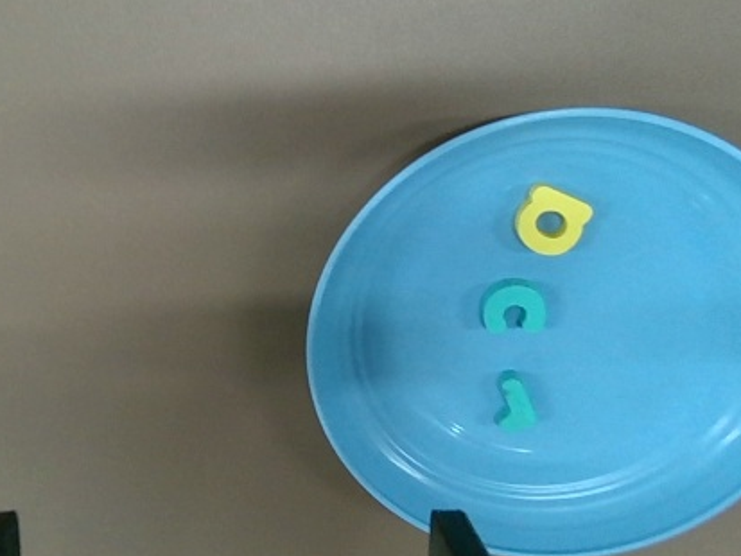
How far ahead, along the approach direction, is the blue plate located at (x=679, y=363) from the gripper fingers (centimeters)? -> 12.2 cm
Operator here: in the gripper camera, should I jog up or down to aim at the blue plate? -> up
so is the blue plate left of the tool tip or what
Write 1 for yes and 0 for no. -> 0
